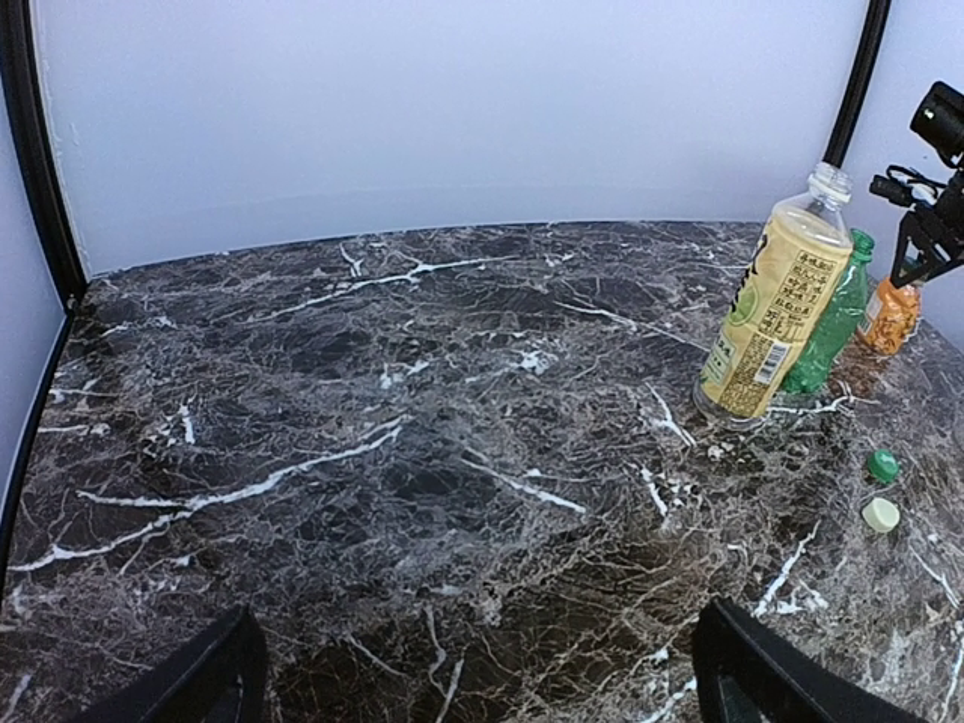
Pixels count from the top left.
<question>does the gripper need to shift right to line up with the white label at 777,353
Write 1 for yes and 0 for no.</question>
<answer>1</answer>
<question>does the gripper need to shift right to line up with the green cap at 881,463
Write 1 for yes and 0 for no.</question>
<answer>1</answer>
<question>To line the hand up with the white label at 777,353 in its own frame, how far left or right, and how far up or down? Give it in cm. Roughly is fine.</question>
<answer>21cm right and 4cm down</answer>
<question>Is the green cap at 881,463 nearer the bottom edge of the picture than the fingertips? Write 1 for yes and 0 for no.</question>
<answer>0</answer>
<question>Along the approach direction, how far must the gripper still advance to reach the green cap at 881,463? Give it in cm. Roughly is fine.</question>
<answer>about 21cm</answer>
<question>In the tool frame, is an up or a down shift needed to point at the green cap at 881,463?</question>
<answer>down</answer>
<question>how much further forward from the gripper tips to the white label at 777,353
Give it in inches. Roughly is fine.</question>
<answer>about 9in</answer>
